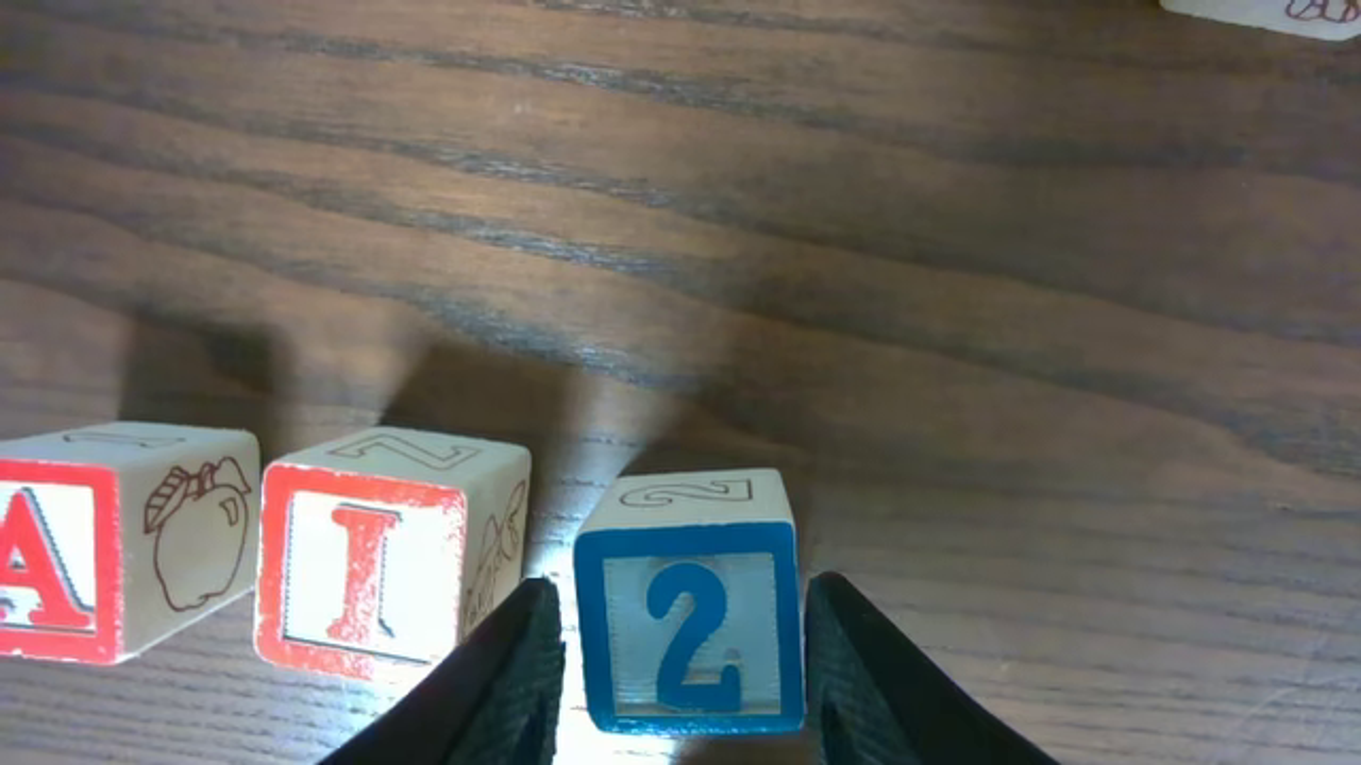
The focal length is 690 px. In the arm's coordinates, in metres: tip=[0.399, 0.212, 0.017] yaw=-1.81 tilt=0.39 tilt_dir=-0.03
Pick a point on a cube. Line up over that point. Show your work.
Cube: at (96, 547)
Spot straight below the gripper: (672, 632)
Offset right in the image ~ -0.082 m
Offset up in the image ~ 0.011 m
Image right, in the arm's axes = (cos(yaw), sin(yaw)) = (cos(-1.81), sin(-1.81)) = (-0.237, -0.972)
Image up, in the arm's axes = (-sin(yaw), cos(yaw)) = (0.972, -0.237)
Move = offset right * image right + offset up * image up = -0.082 * (-0.237, -0.972) + 0.011 * (0.972, -0.237) = (0.030, 0.077) m
Target = tip + move = (0.399, 0.212) + (0.030, 0.077) = (0.429, 0.289) m
Distance to move = sqrt(0.030**2 + 0.077**2) = 0.083 m
Lined up before moving (within 0.02 m)? 0.083 >= 0.02, so no
